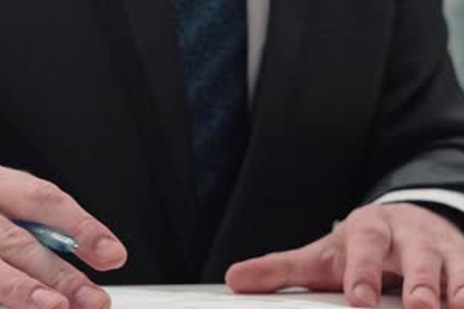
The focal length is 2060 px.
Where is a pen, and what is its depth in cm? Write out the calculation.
Location: (48, 237)
Opposite edges: (14, 220), (75, 249)
Size in pixels = sqrt((75 - 14)^2 + (249 - 220)^2) = 68 px
Physical size ≈ 3.5 cm
Distance = focal length * physical size / size in pixels = 2060 * 3.5 / 68 = 106.0 cm
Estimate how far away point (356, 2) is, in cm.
154.1
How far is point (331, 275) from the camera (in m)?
1.277
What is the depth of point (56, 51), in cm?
143.3
